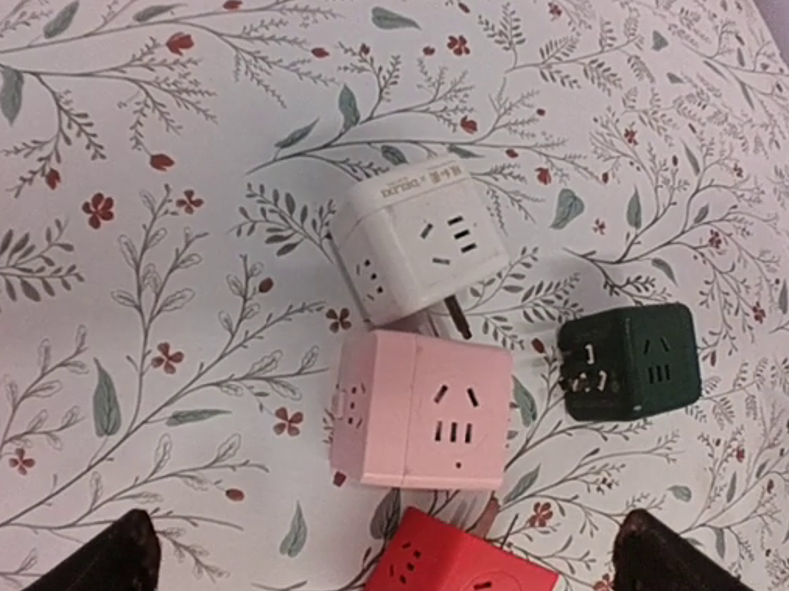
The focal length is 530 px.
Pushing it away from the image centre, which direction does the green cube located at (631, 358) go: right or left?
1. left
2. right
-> 2. right
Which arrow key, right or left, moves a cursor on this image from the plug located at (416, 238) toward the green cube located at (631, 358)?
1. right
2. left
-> 1. right
